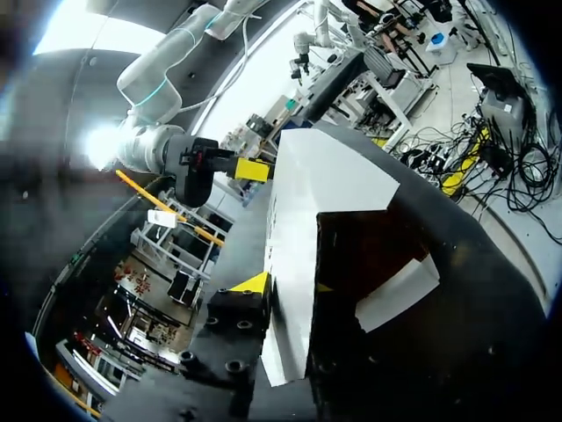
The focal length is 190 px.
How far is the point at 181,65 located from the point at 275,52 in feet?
7.64

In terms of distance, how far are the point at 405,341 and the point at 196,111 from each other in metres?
5.20

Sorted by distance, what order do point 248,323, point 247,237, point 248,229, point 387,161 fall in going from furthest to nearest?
1. point 248,229
2. point 247,237
3. point 387,161
4. point 248,323

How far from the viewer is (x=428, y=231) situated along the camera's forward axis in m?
0.10

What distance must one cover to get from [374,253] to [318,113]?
4.060ft

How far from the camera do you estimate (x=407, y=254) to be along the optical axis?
0.11 metres

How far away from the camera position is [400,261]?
0.11 metres

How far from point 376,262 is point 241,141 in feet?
16.75

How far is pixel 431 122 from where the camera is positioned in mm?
1003

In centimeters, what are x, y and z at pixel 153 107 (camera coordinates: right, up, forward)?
(-25.0, 19.1, 25.6)

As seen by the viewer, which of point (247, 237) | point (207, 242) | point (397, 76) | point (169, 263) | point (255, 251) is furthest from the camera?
point (207, 242)

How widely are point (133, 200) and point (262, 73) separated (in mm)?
4349

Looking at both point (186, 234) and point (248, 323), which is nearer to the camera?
point (248, 323)

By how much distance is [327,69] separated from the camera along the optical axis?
325.3cm

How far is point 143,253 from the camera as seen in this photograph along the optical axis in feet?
8.64

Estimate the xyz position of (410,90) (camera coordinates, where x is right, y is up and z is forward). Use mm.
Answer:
(1137, 1033, 1106)

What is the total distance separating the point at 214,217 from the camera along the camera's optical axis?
4.03m

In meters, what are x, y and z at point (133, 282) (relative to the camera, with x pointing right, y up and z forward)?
(-2.572, -1.311, 2.218)

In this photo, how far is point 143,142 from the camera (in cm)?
25.6

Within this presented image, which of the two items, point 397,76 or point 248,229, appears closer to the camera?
point 248,229

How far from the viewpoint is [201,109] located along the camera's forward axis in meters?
4.02

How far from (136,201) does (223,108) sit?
324.4cm

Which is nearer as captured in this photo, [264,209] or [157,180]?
[264,209]
